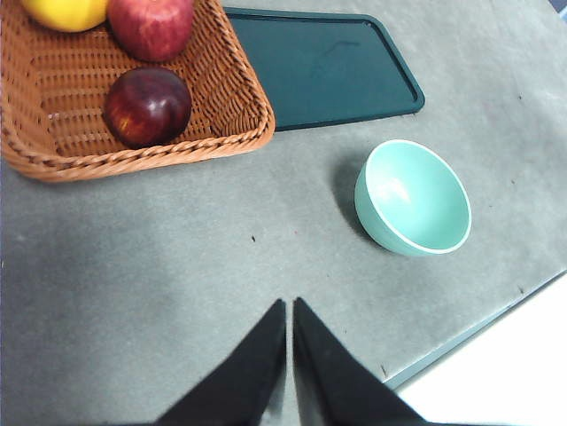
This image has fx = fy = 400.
**Lateral offset, tool tip to the wicker basket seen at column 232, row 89? In cm, please.**
Close to 5.2 cm left.

**distance left right from fingers to the plum? In cm, please.**
10.4 cm left to line up with the plum.

**How far am I from the apple, measured at the fingertips? In cm, please.**
Something like 29.3 cm.

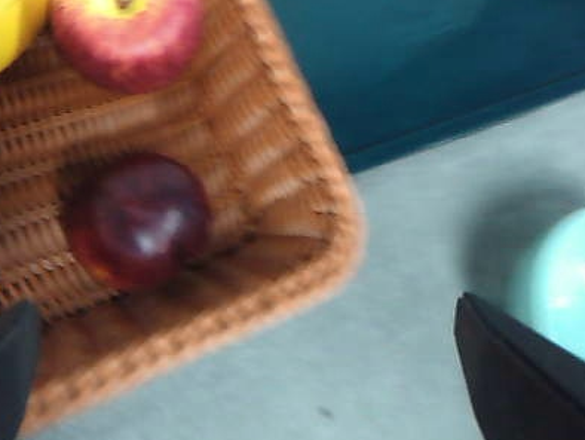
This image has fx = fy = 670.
**Lateral offset, tool tip to the basket seen at column 275, row 146? In cm, please.**
Close to 1.1 cm right.

**distance left right from fingers to the apple seen at column 126, row 14? In cm, please.**
5.5 cm left to line up with the apple seen at column 126, row 14.

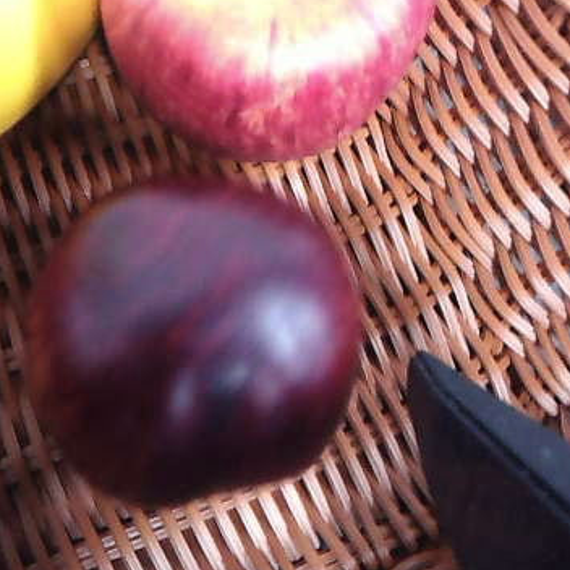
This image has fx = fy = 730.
**Lateral offset, tool tip to the wicker basket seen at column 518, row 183? In cm, please.**
Close to 6.9 cm right.

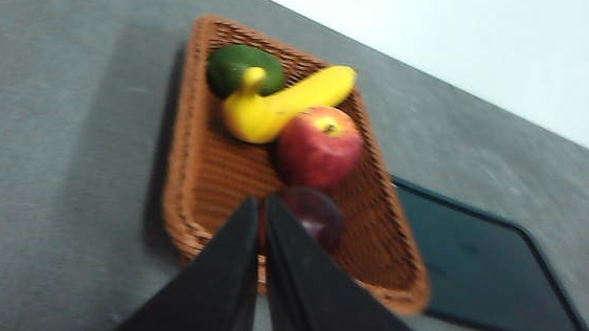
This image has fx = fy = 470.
**Lateral offset, tool tip to the plum? In cm, please.**
Close to 3.5 cm right.

